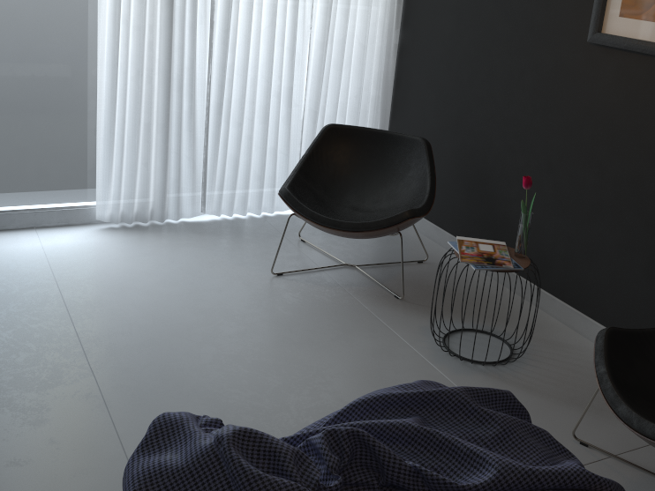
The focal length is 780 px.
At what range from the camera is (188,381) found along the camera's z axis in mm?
3018

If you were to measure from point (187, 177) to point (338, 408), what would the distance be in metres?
2.07

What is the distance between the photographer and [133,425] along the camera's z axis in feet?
8.97

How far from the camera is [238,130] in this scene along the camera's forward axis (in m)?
4.55

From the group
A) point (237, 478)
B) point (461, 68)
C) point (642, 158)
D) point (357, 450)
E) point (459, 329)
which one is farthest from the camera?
point (461, 68)

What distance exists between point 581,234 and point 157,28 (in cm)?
245

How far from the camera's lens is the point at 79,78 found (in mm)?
4185

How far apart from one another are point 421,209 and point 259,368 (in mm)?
1195

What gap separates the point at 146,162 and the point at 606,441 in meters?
2.79

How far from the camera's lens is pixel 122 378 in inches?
118

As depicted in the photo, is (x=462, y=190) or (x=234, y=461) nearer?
(x=234, y=461)

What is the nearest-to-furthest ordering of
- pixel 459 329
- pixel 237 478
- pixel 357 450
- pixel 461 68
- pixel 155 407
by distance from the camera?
pixel 237 478 < pixel 357 450 < pixel 155 407 < pixel 459 329 < pixel 461 68

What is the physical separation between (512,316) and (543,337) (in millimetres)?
217

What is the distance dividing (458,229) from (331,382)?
1.67 m

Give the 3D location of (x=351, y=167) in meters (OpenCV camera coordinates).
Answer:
(0.14, -0.43, 4.31)

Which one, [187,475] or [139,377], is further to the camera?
[139,377]

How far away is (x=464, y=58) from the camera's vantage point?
4261mm

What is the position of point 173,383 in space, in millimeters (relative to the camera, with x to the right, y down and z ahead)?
(-575, 512, 2999)

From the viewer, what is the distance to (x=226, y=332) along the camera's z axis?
340 cm

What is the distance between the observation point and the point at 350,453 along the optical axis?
5.44 feet

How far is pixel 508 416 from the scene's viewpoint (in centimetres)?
183

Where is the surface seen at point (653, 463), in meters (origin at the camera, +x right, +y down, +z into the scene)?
(1.15, 0.76, 2.78)
